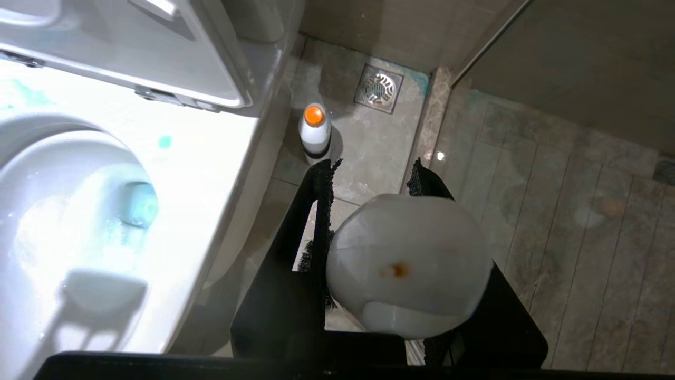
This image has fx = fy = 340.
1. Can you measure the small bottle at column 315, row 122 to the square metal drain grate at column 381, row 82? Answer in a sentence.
The distance is about 0.349 m.
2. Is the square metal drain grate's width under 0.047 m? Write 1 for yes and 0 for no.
0
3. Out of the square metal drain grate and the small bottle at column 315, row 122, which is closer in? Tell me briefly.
The small bottle, it seems.
